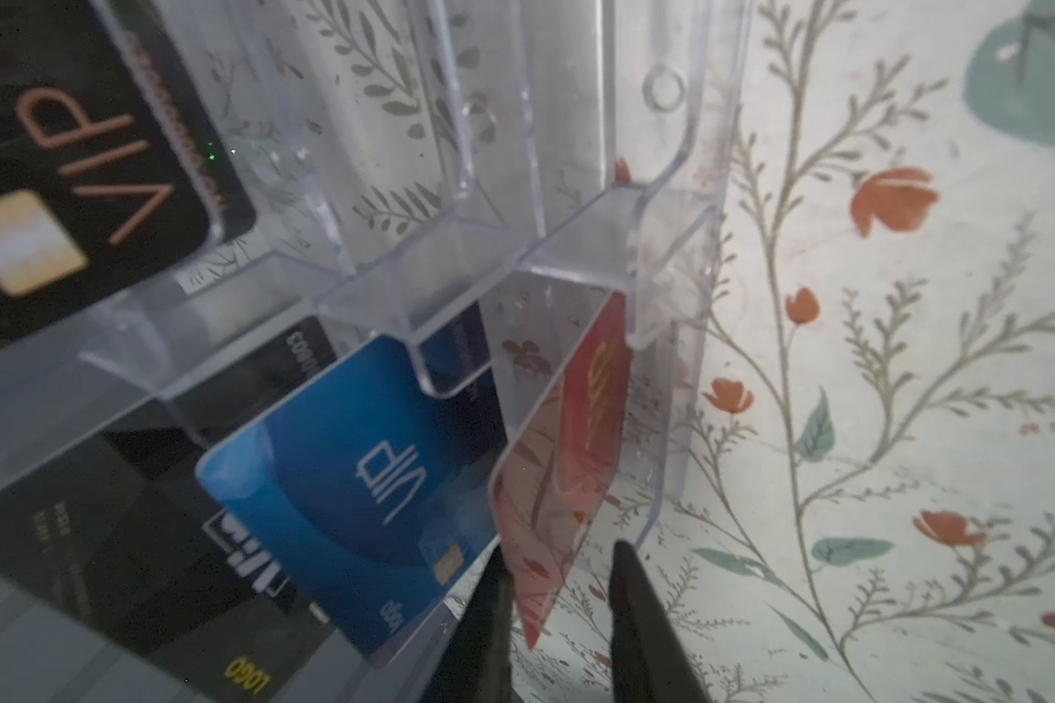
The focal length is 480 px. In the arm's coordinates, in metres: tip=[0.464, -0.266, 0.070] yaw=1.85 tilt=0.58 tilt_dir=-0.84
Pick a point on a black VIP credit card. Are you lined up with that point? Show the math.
Black VIP credit card: at (106, 531)
Spot straight below the gripper: (558, 567)
Error right in the image ~ -0.058 m
Error up in the image ~ 0.026 m
Image right, in the arm's axes = (cos(yaw), sin(yaw)) = (cos(1.85), sin(1.85)) = (-0.276, 0.961)
Image up, in the arm's axes = (-sin(yaw), cos(yaw)) = (-0.961, -0.276)
Move = error right * image right + error up * image up = -0.058 * (-0.276, 0.961) + 0.026 * (-0.961, -0.276) = (-0.009, -0.063) m
Target = tip + move = (0.464, -0.266) + (-0.009, -0.063) = (0.455, -0.329) m
Length of the move = sqrt((-0.009)**2 + (-0.063)**2) = 0.064 m
Lined up (within 0.02 m)? 0.064 >= 0.02, so no
